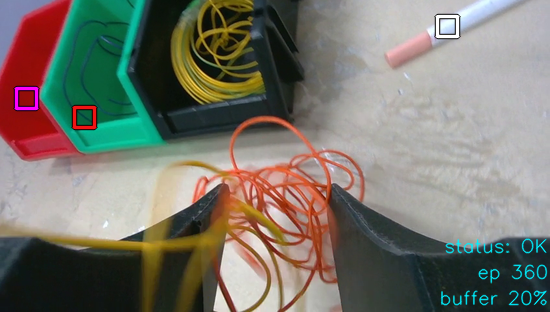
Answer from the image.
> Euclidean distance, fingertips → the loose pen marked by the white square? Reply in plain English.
About 17 centimetres.
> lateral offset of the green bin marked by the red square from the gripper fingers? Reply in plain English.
20 centimetres left or so.
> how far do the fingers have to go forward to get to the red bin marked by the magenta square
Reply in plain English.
20 centimetres.
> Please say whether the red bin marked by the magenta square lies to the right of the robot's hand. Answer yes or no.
No.
